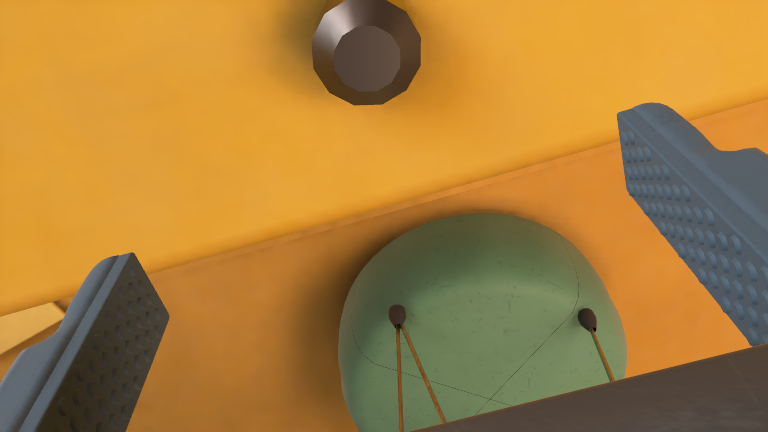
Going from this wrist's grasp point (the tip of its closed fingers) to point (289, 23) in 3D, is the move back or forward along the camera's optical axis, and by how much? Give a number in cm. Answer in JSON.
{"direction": "forward", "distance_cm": 12.7}

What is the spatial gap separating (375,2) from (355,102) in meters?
0.04

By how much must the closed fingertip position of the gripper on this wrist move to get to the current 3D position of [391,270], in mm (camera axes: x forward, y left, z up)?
(1015, -14, -94)

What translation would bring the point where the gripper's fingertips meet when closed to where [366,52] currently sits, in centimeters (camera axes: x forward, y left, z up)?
(10.1, 0.5, 6.3)

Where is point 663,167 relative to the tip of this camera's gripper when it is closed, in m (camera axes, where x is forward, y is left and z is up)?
(-0.032, -0.052, 0.010)

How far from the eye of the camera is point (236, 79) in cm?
29.1

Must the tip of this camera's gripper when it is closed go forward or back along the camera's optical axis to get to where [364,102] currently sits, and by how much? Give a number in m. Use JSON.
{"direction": "forward", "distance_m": 0.117}

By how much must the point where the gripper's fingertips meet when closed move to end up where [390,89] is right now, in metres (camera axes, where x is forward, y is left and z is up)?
(0.111, -0.004, 0.051)

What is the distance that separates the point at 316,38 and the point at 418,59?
4.1 cm

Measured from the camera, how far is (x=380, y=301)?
1.14 m

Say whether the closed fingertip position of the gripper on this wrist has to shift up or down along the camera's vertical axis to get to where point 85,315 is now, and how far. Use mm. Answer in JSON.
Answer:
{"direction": "down", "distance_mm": 19}

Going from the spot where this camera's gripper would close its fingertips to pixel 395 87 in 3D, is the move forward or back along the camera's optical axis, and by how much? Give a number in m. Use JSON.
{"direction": "forward", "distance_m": 0.112}

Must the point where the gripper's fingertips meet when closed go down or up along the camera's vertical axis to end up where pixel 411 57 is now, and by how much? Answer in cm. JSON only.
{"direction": "up", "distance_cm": 6.3}

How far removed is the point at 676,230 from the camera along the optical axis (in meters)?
0.12

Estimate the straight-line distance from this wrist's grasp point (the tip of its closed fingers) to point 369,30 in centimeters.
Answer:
12.0

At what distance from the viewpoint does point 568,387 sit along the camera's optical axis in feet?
3.84

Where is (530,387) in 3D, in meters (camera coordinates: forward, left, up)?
(1.168, -0.256, -0.299)

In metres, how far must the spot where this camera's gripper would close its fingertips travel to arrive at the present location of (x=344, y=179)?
0.17

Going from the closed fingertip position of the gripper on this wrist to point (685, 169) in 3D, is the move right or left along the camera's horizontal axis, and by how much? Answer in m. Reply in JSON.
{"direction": "right", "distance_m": 0.053}

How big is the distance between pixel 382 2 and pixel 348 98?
0.04 metres
